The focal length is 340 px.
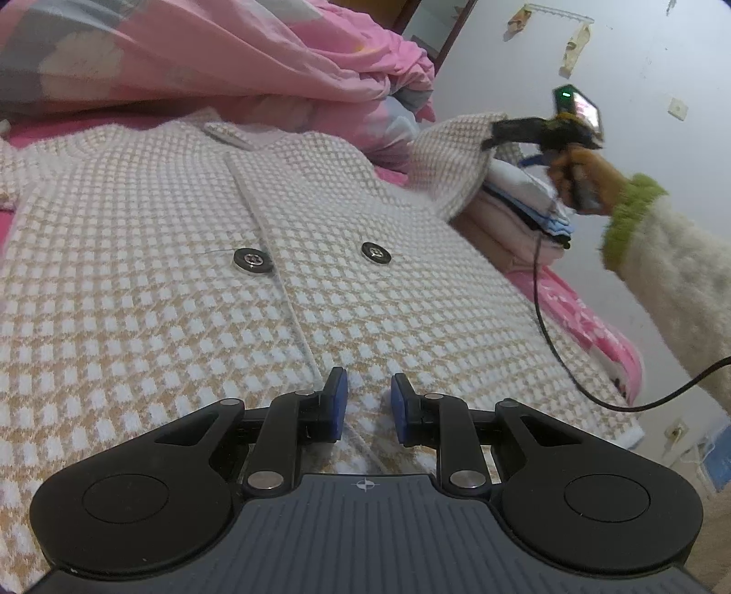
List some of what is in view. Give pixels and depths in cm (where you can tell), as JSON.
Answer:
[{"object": "black cable", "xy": [543, 329]}, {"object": "heaped pink quilt", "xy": [229, 60], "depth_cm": 33.5}, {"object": "tan-and-white checked jacket", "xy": [183, 274], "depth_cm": 16.4}]

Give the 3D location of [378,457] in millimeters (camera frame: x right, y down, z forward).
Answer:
(5, 60, 121)

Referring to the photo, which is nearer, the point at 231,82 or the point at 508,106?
the point at 231,82

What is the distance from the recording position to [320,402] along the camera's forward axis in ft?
0.33

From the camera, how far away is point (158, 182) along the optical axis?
0.24 m

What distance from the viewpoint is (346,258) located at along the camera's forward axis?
0.24m

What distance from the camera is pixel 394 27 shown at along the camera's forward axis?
6.297 ft

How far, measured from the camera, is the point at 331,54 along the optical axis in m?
0.46

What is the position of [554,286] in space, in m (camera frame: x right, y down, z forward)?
(0.347, -0.025, 0.564)

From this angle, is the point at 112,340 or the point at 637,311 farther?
the point at 637,311

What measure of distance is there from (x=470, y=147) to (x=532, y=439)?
49.5 cm

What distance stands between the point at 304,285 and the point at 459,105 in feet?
5.91

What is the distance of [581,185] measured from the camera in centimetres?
34.0

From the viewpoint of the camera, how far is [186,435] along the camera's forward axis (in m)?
0.07

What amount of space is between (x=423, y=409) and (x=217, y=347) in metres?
0.09

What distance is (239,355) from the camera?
0.461 feet

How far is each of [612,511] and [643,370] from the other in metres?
0.66

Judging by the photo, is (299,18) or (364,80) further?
(364,80)
